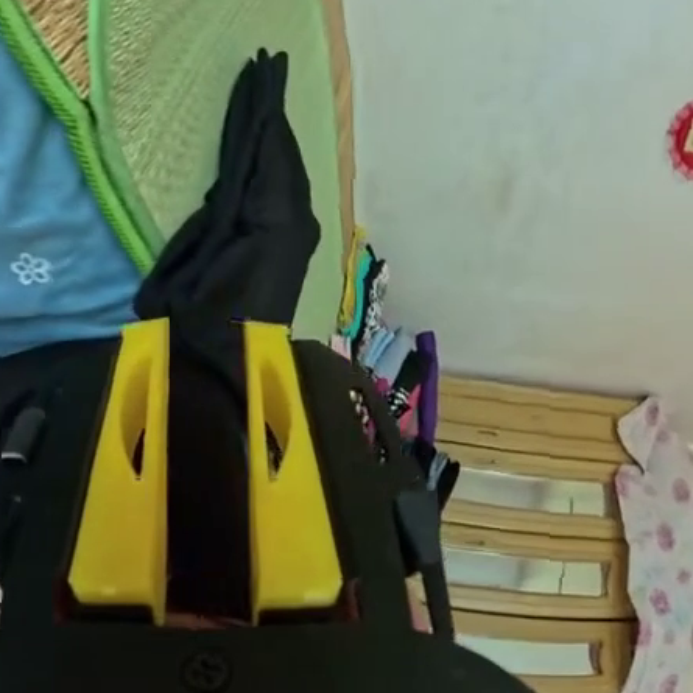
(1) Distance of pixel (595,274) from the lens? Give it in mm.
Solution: 1640 mm.
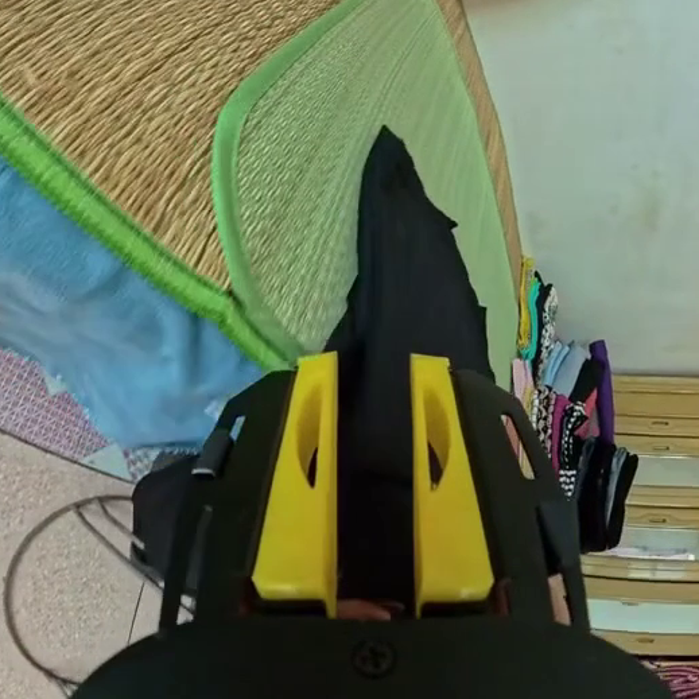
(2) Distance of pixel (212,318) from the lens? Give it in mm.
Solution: 177 mm.
